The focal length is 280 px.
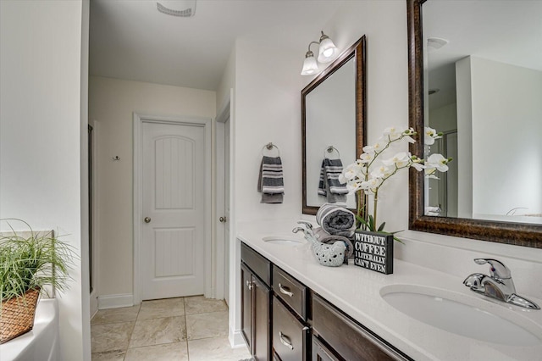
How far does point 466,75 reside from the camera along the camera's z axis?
1061mm

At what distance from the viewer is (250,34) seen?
7.23 feet

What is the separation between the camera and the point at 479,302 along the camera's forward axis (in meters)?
0.82

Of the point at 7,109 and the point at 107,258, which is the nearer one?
the point at 7,109

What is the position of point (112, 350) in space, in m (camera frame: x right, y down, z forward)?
(-1.21, 1.30, 2.17)

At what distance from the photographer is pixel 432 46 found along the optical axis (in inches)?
47.1

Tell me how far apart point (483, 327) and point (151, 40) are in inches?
103

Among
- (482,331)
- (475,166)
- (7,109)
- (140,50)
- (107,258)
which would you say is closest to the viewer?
(482,331)

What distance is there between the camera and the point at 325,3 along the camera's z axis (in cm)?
187

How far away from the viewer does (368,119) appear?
1.61 meters

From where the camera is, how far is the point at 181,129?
331cm

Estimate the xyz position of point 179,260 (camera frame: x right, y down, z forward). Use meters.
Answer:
(-1.06, 0.92, 3.27)

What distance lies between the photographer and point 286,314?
4.24 feet

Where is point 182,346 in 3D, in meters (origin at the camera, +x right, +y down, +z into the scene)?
(-0.70, 1.30, 2.24)

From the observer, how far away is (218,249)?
10.5ft

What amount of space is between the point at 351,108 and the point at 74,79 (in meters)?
1.63

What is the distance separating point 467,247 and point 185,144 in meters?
2.94

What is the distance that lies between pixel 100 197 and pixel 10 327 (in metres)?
1.88

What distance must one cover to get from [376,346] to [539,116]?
80 cm

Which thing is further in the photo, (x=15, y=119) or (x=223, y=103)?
(x=223, y=103)

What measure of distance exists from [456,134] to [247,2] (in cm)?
149

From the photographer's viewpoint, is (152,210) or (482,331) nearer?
(482,331)

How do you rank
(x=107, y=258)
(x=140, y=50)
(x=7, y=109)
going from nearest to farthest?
(x=7, y=109) → (x=140, y=50) → (x=107, y=258)
